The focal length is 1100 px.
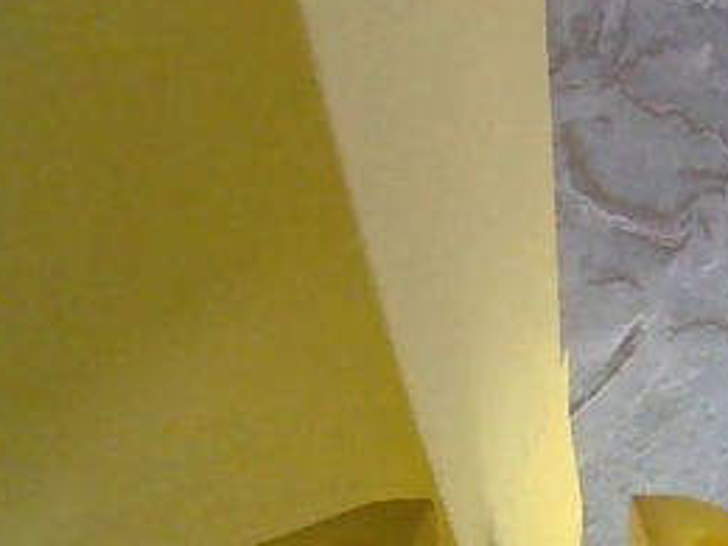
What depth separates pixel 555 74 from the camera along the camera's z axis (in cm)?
15.1

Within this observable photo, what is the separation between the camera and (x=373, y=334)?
128 mm

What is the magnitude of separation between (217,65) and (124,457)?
0.038 m

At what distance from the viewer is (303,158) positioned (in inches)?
4.41

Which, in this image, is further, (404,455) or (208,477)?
(404,455)

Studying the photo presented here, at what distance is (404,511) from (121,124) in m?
0.041

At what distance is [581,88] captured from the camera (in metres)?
0.156

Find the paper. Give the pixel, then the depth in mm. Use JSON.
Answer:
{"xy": [23, 88], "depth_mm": 91}

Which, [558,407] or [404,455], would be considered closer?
[404,455]

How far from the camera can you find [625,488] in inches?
8.11

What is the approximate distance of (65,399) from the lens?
104 mm

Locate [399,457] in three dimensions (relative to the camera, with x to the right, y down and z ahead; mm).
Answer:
(5, 22, 139)

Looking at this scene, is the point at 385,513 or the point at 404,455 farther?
the point at 404,455

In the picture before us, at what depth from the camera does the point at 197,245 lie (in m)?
0.107

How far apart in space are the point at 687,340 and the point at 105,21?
147 millimetres

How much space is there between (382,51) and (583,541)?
11.4cm

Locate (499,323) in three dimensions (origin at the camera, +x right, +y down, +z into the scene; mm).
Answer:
(19, 7, 154)

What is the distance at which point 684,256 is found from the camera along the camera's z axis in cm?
19.7
